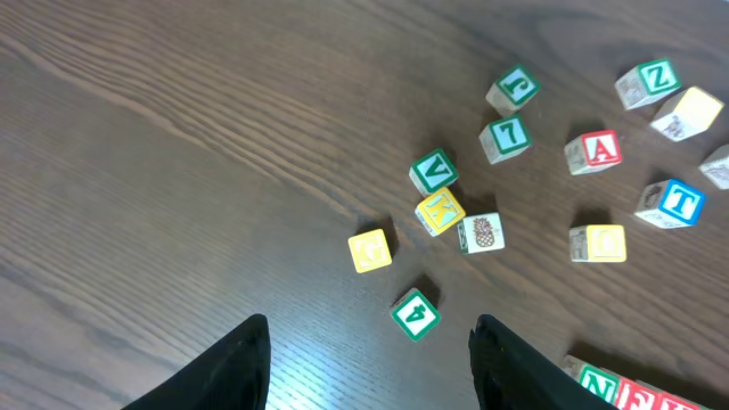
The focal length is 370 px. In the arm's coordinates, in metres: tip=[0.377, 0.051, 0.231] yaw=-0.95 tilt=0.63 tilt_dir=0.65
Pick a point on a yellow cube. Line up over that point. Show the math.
Yellow cube: at (439, 211)
Going straight down, the gripper lands at: (369, 289)
Offset right in the picture ≈ 0.057 m
Offset up in the picture ≈ 0.066 m
Picture right, in the arm's axes = (cos(yaw), sin(yaw)) = (cos(-0.95), sin(-0.95)) = (0.582, -0.813)
Picture up, in the arm's axes = (-sin(yaw), cos(yaw)) = (0.813, 0.582)
Move = offset right × picture right + offset up × picture up = 0.057 × (0.582, -0.813) + 0.066 × (0.813, 0.582) = (0.087, -0.008) m
Target = tip + move = (0.377, 0.051) + (0.087, -0.008) = (0.464, 0.043) m
Length of the move = √(0.087² + (-0.008)²) = 0.087 m
Lined up already (within 0.02 m)? 0.087 ≥ 0.02, so no
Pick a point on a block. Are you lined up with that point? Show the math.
Block: at (687, 114)
Going straight down, the gripper lands at: (369, 289)
Offset right in the picture ≈ 0.270 m
Offset up in the picture ≈ 0.150 m
Picture right, in the arm's axes = (cos(yaw), sin(yaw)) = (cos(-0.95), sin(-0.95)) = (0.582, -0.813)
Picture up, in the arm's axes = (-sin(yaw), cos(yaw)) = (0.813, 0.582)
Move = offset right × picture right + offset up × picture up = 0.270 × (0.582, -0.813) + 0.150 × (0.813, 0.582) = (0.279, -0.132) m
Target = tip + move = (0.377, 0.051) + (0.279, -0.132) = (0.656, -0.081) m
Length of the move = √(0.279² + (-0.132)²) = 0.309 m
Lined up (within 0.02 m)? 0.309 ≥ 0.02, so no
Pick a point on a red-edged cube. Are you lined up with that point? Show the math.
Red-edged cube: at (594, 153)
Going straight down, the gripper lands at: (369, 289)
Offset right in the picture ≈ 0.189 m
Offset up in the picture ≈ 0.116 m
Picture right, in the arm's axes = (cos(yaw), sin(yaw)) = (cos(-0.95), sin(-0.95)) = (0.582, -0.813)
Picture up, in the arm's axes = (-sin(yaw), cos(yaw)) = (0.813, 0.582)
Move = offset right × picture right + offset up × picture up = 0.189 × (0.582, -0.813) + 0.116 × (0.813, 0.582) = (0.204, -0.086) m
Target = tip + move = (0.377, 0.051) + (0.204, -0.086) = (0.581, -0.035) m
Length of the move = √(0.204² + (-0.086)²) = 0.221 m
Lined up (within 0.02 m)? 0.221 ≥ 0.02, so no
